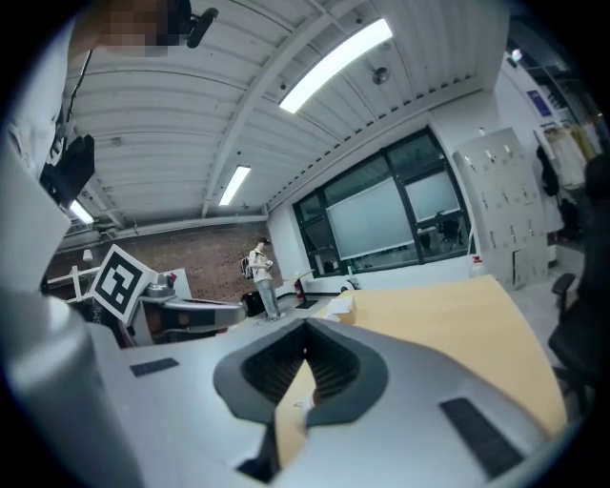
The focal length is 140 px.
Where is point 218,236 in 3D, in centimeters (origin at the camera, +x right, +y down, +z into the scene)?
(-230.4, -28.5, 333.0)

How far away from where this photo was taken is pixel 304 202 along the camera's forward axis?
3678 millimetres

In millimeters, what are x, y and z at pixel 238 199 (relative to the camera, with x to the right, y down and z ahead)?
(-1713, -1188, 3226)

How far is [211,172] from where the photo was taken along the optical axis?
74.28 inches

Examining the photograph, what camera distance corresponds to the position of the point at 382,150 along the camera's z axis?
216.7 cm

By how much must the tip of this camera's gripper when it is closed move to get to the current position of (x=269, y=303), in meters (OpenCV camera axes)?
(-0.729, 0.992, 2.438)

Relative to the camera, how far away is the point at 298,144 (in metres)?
2.022

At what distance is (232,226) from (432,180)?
14.826ft

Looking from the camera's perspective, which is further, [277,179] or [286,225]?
[286,225]

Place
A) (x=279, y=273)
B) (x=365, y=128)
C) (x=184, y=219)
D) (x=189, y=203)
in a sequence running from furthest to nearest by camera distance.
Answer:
(x=279, y=273)
(x=184, y=219)
(x=189, y=203)
(x=365, y=128)

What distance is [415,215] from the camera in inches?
81.45

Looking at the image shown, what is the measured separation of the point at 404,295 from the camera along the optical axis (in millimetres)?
698

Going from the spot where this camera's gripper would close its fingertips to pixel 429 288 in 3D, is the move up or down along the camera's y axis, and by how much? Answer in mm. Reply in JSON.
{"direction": "down", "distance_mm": 174}

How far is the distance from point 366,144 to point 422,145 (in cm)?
99.9

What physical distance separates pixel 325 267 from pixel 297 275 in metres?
1.052

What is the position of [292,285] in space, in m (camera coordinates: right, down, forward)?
(-0.480, 1.104, 4.119)

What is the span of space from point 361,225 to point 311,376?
108.44 inches

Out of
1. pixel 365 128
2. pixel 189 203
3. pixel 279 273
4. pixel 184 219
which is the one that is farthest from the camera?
pixel 279 273

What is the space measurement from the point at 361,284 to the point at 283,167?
2754 millimetres

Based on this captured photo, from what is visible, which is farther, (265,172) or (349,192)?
(349,192)

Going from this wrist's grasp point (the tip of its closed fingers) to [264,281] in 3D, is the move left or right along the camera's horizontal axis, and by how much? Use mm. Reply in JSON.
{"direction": "left", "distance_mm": 786}

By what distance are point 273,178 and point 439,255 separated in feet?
11.438

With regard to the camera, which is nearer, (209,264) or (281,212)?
(209,264)

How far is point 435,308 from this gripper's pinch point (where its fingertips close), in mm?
693

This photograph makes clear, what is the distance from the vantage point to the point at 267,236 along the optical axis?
4329 millimetres

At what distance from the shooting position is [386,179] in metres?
2.266

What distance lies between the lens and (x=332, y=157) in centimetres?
242.6
